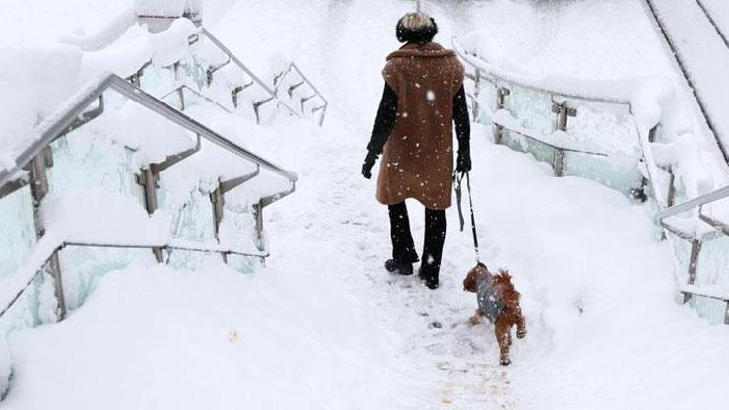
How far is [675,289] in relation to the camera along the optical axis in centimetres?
812

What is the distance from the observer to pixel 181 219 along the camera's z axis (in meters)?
7.51

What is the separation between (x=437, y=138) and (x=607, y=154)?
2.05 metres

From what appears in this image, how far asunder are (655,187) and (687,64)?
895cm

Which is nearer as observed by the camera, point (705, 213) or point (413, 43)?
point (705, 213)

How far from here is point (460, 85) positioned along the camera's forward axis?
31.0 feet

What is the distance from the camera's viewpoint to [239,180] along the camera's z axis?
341 inches

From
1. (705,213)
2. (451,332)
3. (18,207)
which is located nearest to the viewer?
(18,207)

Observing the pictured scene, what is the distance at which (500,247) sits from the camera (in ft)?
36.5

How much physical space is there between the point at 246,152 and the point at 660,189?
268 centimetres

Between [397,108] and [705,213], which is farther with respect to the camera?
[397,108]

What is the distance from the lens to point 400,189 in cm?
996

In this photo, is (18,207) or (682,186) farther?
(682,186)

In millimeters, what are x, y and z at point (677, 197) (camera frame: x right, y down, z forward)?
(1860, -44, 9117)

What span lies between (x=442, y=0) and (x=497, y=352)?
34.8 meters

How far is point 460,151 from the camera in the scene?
388 inches

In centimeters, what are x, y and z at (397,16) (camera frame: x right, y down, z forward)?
(88, -502, 4075)

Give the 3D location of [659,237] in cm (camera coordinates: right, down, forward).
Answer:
(185, 20, 960)

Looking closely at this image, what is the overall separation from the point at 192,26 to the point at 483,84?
303 cm

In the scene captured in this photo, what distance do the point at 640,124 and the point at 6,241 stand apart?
6037 millimetres

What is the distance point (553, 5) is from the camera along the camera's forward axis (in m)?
42.4

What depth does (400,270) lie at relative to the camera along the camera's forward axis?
1045 cm

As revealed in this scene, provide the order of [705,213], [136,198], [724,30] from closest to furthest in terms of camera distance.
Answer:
[136,198], [705,213], [724,30]
